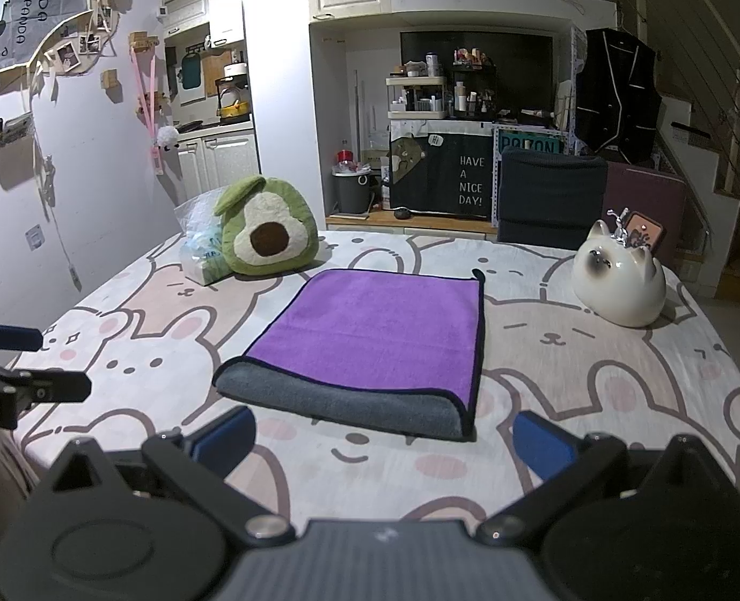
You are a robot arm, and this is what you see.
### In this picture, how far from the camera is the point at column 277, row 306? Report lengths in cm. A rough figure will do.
About 62 centimetres.

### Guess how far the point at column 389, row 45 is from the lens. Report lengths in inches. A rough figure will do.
About 87 inches.

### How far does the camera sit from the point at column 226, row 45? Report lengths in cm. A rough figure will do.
About 210 centimetres.

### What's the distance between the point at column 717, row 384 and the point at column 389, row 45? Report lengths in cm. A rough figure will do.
About 257 centimetres.

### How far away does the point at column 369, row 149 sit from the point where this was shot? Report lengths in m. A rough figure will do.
About 2.62 metres.

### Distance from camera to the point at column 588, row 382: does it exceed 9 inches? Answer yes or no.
Yes.

